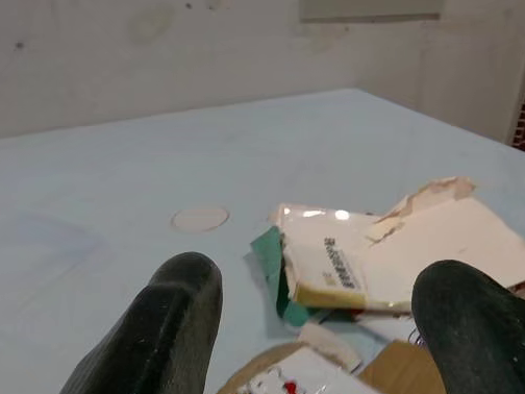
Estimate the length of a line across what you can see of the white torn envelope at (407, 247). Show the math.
Actual size ≈ 15.4 cm
Endpoints: (285, 267), (511, 231)
Size in the image = √((511 - 285)² + (267 - 231)²) = 229 px
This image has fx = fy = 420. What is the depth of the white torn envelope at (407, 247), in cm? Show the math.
Distance = focal length × actual size / size in the image = 420 × 15.4 / 229 = 28.2 cm
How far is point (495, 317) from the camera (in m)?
0.07
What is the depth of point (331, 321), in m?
0.25
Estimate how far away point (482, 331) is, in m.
0.07
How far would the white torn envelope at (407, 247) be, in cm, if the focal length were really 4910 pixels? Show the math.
Distance = focal length × actual size / size in the image = 4910 × 15.4 / 229 = 330.2 cm
